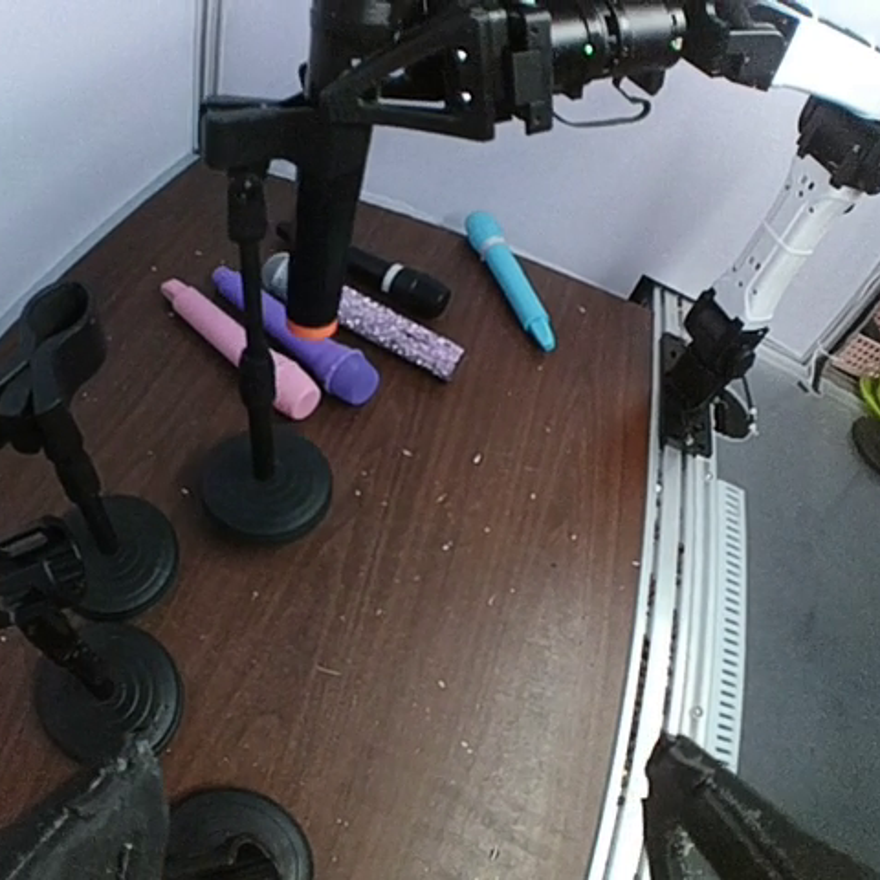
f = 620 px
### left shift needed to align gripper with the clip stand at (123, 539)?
yes

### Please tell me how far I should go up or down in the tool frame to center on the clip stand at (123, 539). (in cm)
15.9 cm down

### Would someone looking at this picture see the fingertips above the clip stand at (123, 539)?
no

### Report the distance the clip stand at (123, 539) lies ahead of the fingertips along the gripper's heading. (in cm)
around 32.4 cm

